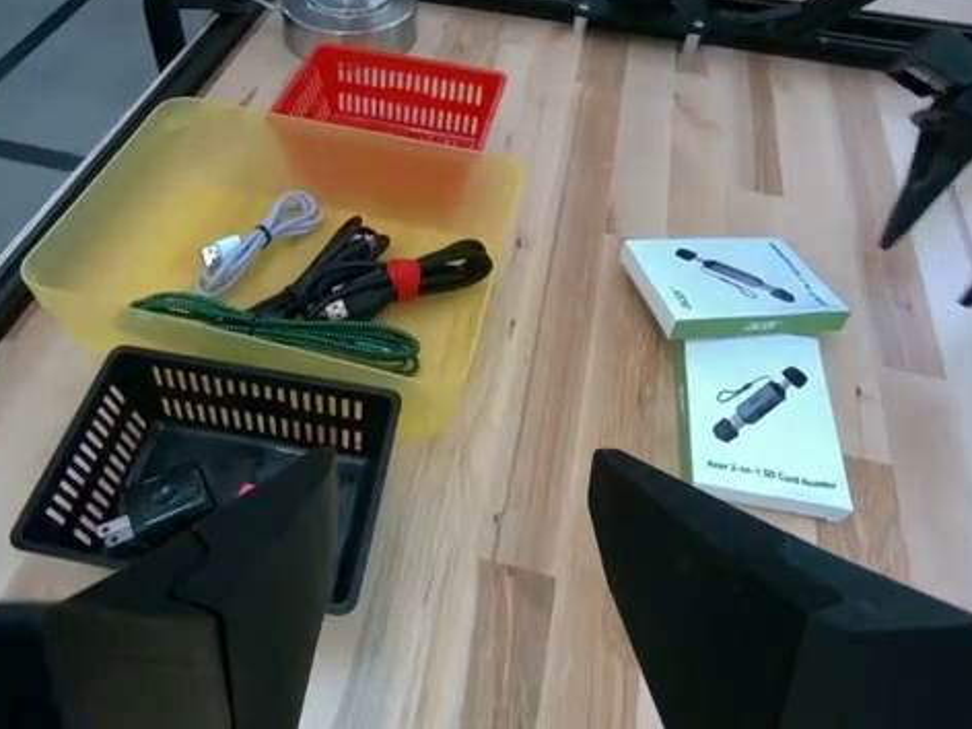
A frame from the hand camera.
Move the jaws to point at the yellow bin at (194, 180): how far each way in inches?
About 6.6 inches left and 0.6 inches up.
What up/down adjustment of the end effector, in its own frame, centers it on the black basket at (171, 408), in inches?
It's 3.6 inches down in the gripper's frame.
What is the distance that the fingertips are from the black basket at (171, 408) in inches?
11.5 inches from the fingertips.
